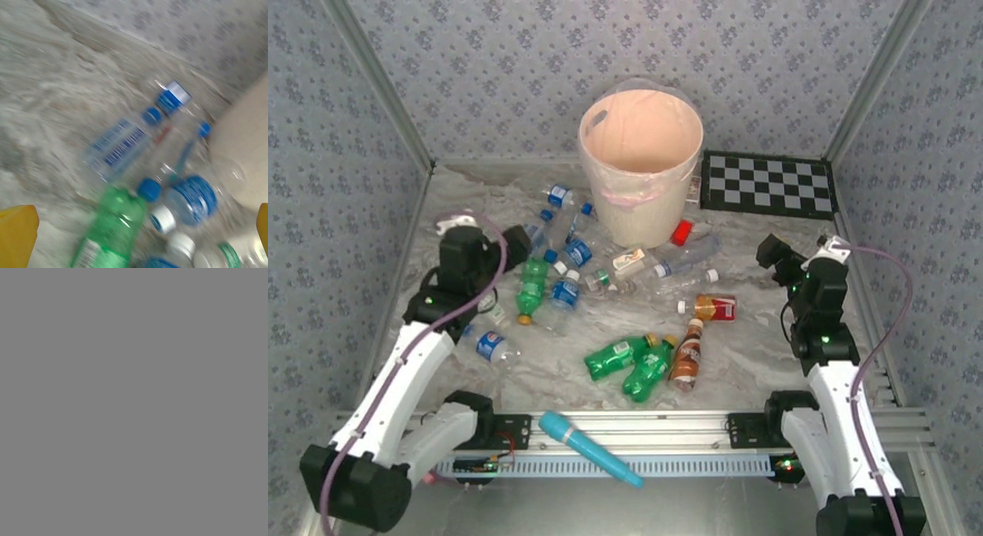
Operator: Relative to where the hand is now, is the green bottle at column 110, row 229 left or right?
Robot: Left
Operator: In the direction the gripper is pointing, how far off is the green bottle at column 110, row 229? Report lengths in metres. No need to be exact.
Robot: Roughly 0.11 m
